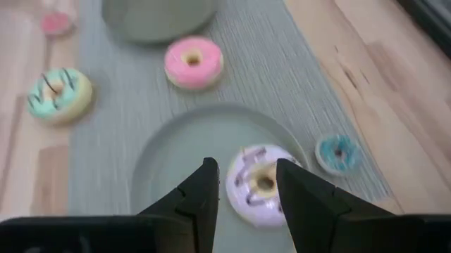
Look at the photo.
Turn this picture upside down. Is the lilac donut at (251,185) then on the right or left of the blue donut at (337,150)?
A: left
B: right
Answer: B
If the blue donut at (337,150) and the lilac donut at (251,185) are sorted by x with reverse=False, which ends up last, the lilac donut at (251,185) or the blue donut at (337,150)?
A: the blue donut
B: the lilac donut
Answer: A
